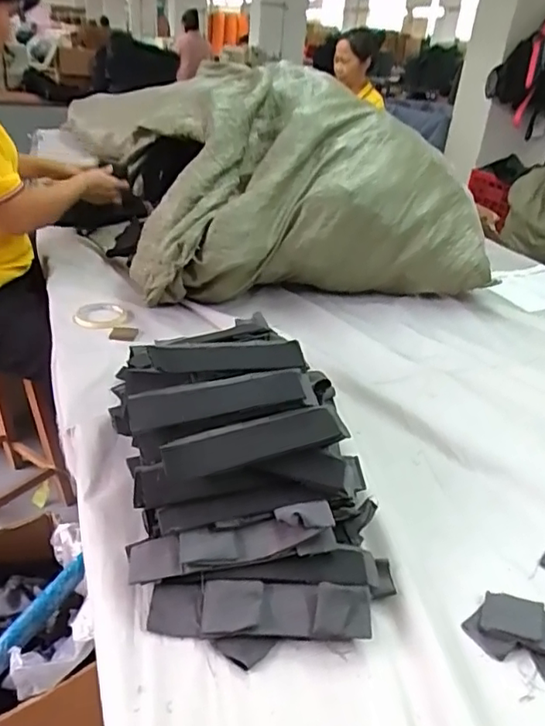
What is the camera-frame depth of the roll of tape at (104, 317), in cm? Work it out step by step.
Edge pixels: (73, 316), (128, 316)
Real span parallel to the image plane ≈ 10.1 cm
Apparent span = 128 − 73 = 55 px
Focal length ≈ 570 px
Depth = focal length × real span / apparent span = 570 × 10.1 / 55 = 104.7 cm
